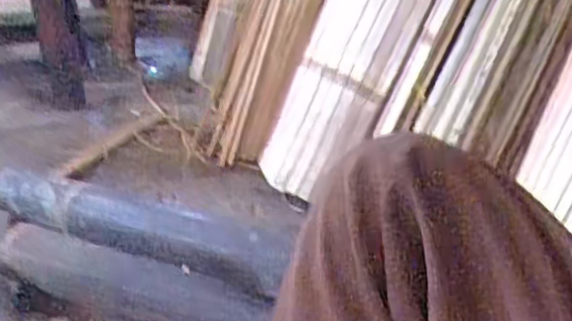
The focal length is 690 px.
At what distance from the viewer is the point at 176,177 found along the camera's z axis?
142.5cm

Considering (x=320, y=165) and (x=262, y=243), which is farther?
(x=320, y=165)

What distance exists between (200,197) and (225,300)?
23.17 inches

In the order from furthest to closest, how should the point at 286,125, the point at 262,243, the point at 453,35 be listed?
the point at 286,125, the point at 453,35, the point at 262,243

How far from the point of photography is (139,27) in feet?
7.328

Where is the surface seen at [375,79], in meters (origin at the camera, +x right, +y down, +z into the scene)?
(0.143, -0.129, 1.112)

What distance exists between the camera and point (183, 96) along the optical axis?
5.756ft

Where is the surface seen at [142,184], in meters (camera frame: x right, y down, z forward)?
(-0.292, 0.050, 1.391)

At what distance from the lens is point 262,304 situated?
837mm

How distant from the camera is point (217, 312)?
0.867 meters

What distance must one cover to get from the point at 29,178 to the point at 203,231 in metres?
0.363

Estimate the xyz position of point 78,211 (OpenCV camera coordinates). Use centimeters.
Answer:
(-30.1, 7.4, 98.9)

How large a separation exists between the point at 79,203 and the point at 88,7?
41.85 inches

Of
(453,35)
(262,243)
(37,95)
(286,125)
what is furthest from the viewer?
(37,95)

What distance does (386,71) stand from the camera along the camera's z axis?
1.119 m

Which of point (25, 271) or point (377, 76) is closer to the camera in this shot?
point (25, 271)

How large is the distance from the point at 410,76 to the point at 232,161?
386 mm

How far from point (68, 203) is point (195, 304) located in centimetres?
26.8

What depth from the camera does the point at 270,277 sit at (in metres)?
0.840

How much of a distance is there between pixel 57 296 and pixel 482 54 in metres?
0.712

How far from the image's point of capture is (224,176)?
1395 mm

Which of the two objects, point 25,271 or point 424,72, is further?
point 424,72

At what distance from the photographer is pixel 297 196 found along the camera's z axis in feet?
3.998
